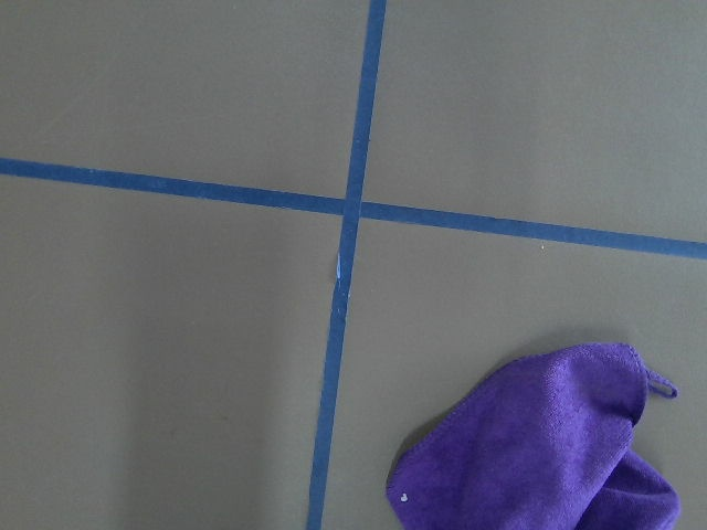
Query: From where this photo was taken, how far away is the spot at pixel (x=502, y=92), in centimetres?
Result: 31.9
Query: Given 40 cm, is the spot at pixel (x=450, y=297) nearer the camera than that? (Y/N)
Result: Y
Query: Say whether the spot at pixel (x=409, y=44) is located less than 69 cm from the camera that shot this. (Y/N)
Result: Y
